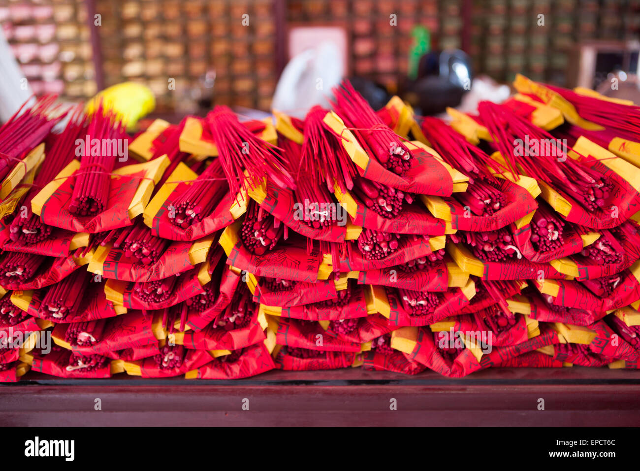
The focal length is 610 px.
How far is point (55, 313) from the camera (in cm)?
69.6
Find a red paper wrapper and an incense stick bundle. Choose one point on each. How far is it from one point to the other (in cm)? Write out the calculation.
Red paper wrapper: at (467, 358), depth ≈ 73.7 cm
Incense stick bundle: at (47, 173), depth ≈ 71.7 cm
Offset in the image plane ≈ 54.8 cm
Depth offset = 73.7 − 71.7 = 2.0 cm
Distance = √(offset in the image plane² + depth offset²) = √(54.8² + 2.0²) = 54.8 cm
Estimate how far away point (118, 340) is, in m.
0.722
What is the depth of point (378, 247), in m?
0.661
